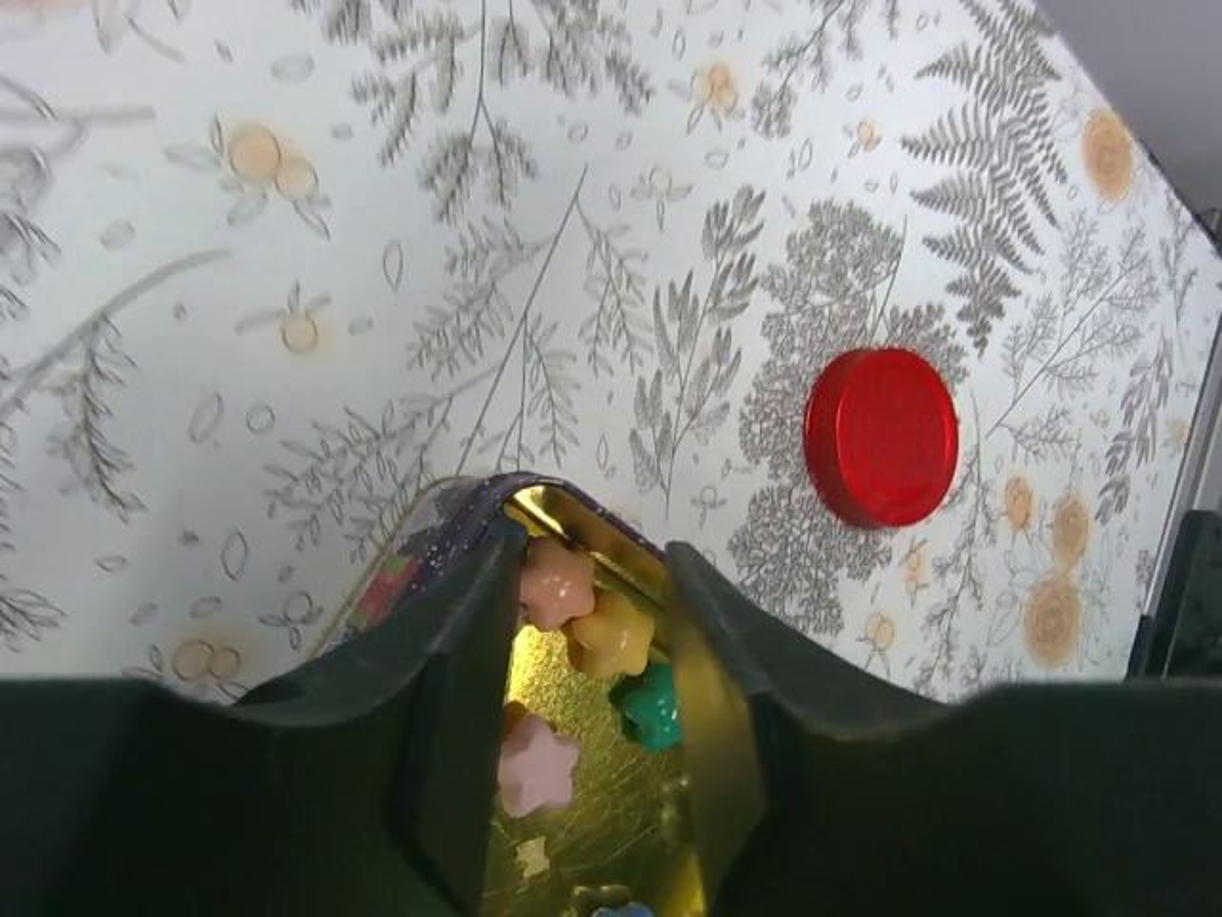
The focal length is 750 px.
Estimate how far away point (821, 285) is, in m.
0.258
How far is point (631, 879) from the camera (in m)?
0.216
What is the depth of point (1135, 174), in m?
0.354
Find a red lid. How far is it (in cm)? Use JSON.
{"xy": [881, 409], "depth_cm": 25.2}
